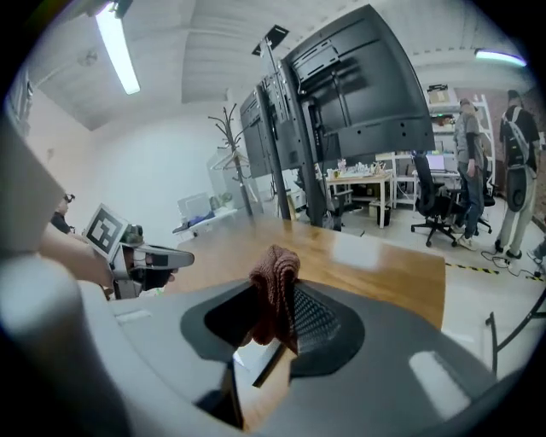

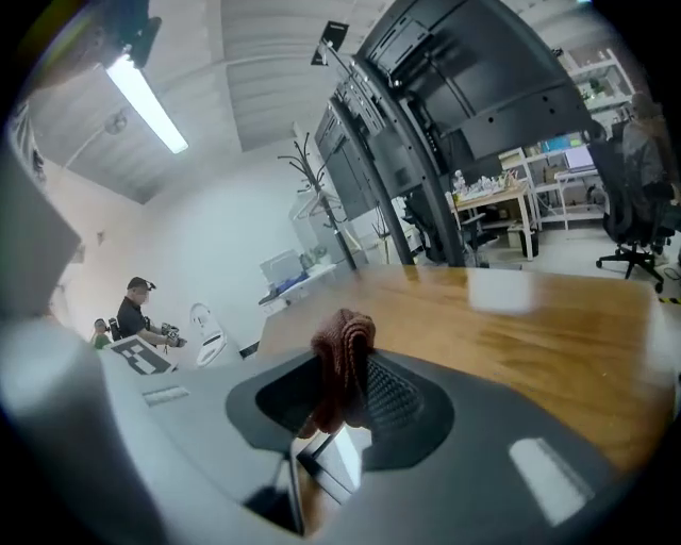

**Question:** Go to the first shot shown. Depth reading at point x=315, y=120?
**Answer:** approximately 47.6 centimetres

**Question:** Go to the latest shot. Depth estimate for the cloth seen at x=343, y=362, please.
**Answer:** approximately 9.4 centimetres

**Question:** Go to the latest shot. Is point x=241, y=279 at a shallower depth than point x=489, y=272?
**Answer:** no

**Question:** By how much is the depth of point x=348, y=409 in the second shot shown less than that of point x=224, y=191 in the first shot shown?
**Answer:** 158.3 centimetres

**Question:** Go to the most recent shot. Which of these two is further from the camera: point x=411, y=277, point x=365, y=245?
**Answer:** point x=365, y=245

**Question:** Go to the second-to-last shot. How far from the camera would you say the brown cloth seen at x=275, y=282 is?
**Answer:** approximately 9.3 centimetres

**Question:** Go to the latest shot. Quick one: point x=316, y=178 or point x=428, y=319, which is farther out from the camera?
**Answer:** point x=316, y=178

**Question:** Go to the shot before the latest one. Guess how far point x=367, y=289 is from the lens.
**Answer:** approximately 19.4 centimetres

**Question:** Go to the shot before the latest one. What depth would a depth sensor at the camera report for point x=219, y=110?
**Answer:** approximately 195.9 centimetres

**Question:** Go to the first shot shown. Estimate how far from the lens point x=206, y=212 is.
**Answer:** approximately 122.6 centimetres

